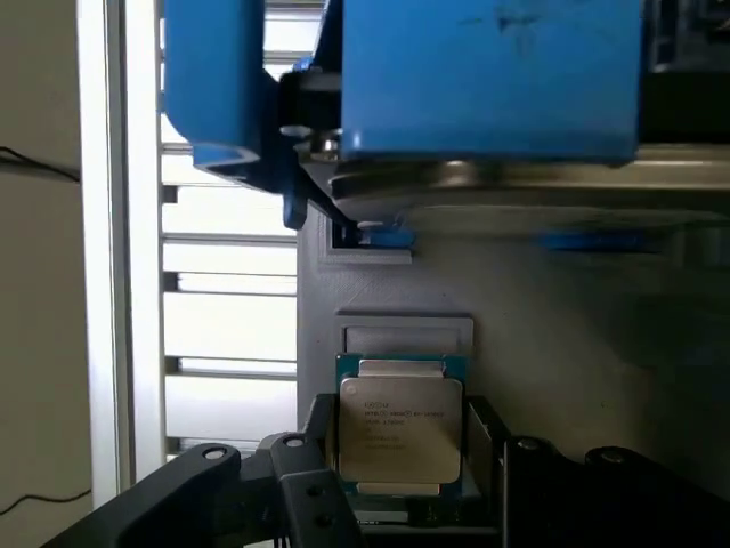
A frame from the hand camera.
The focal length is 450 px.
<question>Pixel (132, 259) from pixel (470, 333), distance, in metres?</question>
<answer>That's roughly 0.152 m.</answer>
<question>Quick one: depth of pixel (132, 259), in metres?</question>
<answer>Around 0.202 m.</answer>
<question>How far away does pixel (470, 333) sit from the point where this was shot, in metres?</question>
<answer>Around 0.181 m.</answer>
<question>What's the spatial distance between pixel (459, 412) and pixel (194, 371), in metres?</question>
<answer>They're about 0.128 m apart.</answer>
<question>Between pixel (118, 372) and pixel (459, 412), which is nearer the lens?</question>
<answer>Pixel (459, 412) is nearer.</answer>
